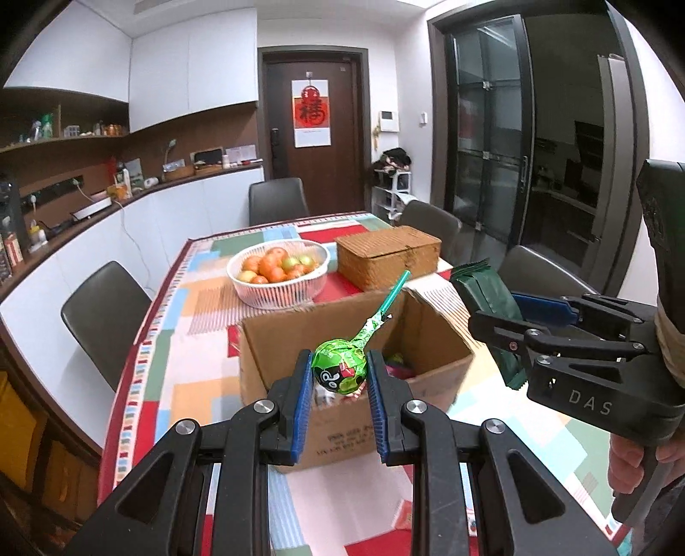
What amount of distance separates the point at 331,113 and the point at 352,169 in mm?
609

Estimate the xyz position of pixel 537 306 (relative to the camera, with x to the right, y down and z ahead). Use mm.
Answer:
(137, 11, 144)

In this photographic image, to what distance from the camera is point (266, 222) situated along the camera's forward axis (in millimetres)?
1608

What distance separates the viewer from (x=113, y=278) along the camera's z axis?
0.670m

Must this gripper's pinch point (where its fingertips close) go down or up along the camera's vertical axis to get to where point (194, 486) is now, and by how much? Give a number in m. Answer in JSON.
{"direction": "down", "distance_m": 0.018}

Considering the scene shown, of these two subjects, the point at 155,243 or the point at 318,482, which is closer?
the point at 318,482

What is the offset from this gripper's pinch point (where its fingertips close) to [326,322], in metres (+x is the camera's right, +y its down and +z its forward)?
(-0.016, 0.006, 0.210)

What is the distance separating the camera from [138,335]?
1.646 ft

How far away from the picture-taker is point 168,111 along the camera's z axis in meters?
1.236

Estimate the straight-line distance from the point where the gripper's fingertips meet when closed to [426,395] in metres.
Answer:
0.162

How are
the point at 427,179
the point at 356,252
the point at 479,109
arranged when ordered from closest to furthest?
1. the point at 356,252
2. the point at 479,109
3. the point at 427,179

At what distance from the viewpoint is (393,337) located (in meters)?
0.394

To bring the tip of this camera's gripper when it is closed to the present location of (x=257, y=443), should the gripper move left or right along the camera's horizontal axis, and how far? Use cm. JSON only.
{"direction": "left", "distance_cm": 2.3}

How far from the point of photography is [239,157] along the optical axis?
180.7 cm

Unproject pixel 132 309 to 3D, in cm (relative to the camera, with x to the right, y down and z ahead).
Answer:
(-73.0, 6.3, 71.6)

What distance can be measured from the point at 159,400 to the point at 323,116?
246.6 cm

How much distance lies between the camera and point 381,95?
1.892 meters

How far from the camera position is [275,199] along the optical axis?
1.621 metres

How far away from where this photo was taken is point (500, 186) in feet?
4.358

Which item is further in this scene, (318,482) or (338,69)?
(338,69)

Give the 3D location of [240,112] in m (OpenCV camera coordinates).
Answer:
(-0.798, -1.436, 1.652)

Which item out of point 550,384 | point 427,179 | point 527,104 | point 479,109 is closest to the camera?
point 550,384

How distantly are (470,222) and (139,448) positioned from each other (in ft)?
6.745

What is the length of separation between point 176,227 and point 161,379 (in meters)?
1.725

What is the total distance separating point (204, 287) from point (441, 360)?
641 mm

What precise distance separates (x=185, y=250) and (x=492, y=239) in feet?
5.829

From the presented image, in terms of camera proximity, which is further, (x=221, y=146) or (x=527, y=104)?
(x=221, y=146)
